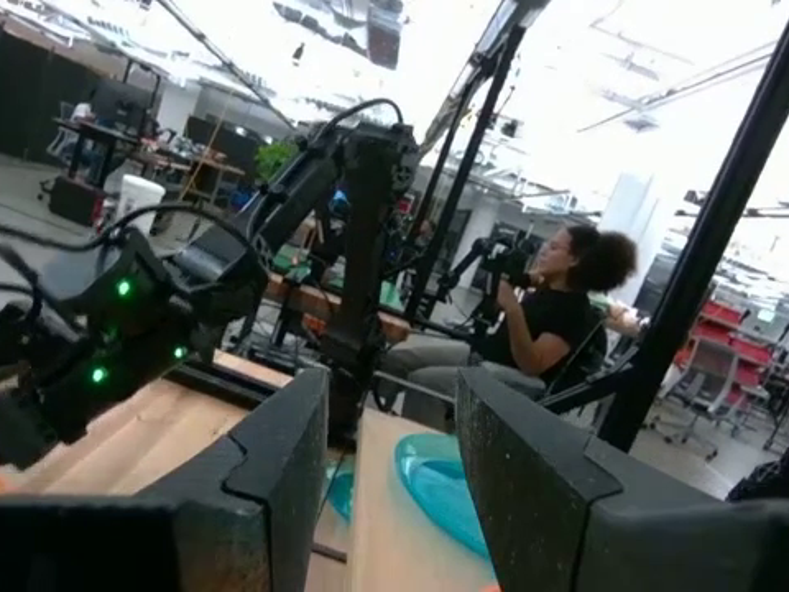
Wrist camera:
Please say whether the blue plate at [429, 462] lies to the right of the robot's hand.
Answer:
Yes
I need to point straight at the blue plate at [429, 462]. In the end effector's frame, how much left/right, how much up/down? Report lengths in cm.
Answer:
Right by 4.7 cm and down by 18.9 cm
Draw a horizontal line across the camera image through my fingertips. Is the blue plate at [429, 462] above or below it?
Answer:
Below
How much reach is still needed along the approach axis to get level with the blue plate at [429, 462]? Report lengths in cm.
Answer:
22.8 cm
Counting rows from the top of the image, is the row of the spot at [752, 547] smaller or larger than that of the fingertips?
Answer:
Larger
